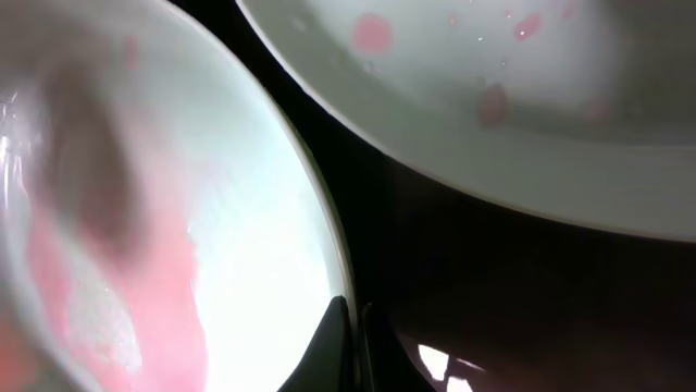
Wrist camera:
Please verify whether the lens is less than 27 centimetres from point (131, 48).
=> yes
